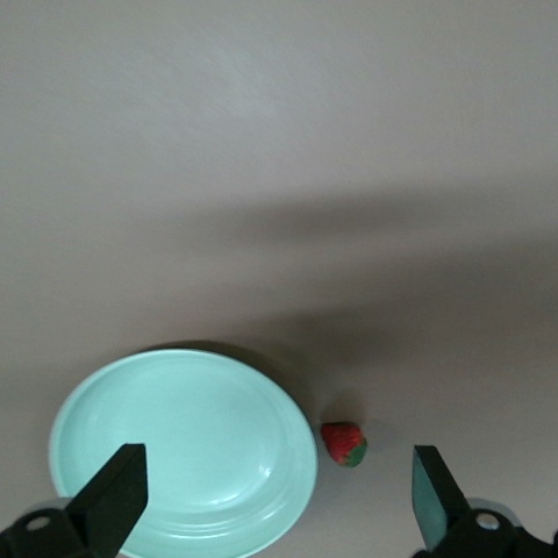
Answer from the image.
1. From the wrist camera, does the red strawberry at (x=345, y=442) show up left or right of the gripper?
right
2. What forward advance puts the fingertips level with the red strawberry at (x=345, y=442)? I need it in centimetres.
16.8 cm
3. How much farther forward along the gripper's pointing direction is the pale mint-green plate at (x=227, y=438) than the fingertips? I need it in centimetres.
19.5 cm
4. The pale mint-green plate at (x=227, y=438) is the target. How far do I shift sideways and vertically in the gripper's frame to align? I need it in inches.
left: 2.2 in, down: 3.2 in
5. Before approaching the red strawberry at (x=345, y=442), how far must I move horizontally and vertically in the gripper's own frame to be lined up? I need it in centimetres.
right: 3.7 cm, down: 7.1 cm
